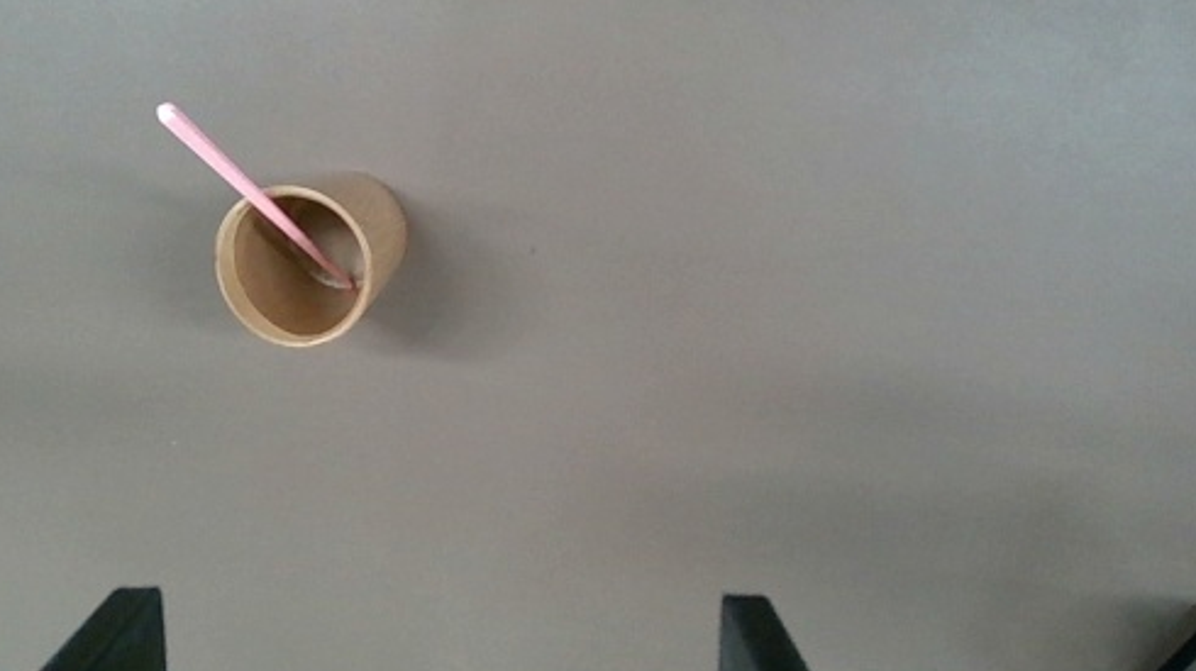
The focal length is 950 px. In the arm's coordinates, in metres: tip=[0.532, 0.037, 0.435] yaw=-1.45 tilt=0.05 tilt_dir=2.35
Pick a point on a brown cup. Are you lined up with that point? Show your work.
Brown cup: pixel (277, 291)
Going straight down, the gripper lands at: (514, 267)
Gap right in the picture: about -0.131 m
Gap up in the picture: about -0.002 m
Picture right, in the arm's axes = (cos(yaw), sin(yaw)) = (cos(-1.45), sin(-1.45)) = (0.121, -0.993)
Picture up, in the arm's axes = (-sin(yaw), cos(yaw)) = (0.993, 0.121)
Move = gap right * picture right + gap up * picture up = -0.131 * (0.121, -0.993) + (-0.002) * (0.993, 0.121) = (-0.018, 0.130) m
New position = tip + move = (0.532, 0.037) + (-0.018, 0.130) = (0.514, 0.167) m
Distance to move = sqrt((-0.018)^2 + 0.130^2) = 0.131 m
Lined up (within 0.02 m)? 0.131 >= 0.02, so no
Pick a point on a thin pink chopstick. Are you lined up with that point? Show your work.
Thin pink chopstick: pixel (174, 120)
Going straight down, the gripper lands at: (514, 267)
Gap right in the picture: about -0.130 m
Gap up in the picture: about 0.090 m
Picture right, in the arm's axes = (cos(yaw), sin(yaw)) = (cos(-1.45), sin(-1.45)) = (0.121, -0.993)
Picture up, in the arm's axes = (-sin(yaw), cos(yaw)) = (0.993, 0.121)
Move = gap right * picture right + gap up * picture up = -0.130 * (0.121, -0.993) + 0.090 * (0.993, 0.121) = (0.074, 0.140) m
New position = tip + move = (0.532, 0.037) + (0.074, 0.140) = (0.606, 0.177) m
Distance to move = sqrt(0.074^2 + 0.140^2) = 0.158 m
Lined up (within 0.02 m)? 0.158 >= 0.02, so no
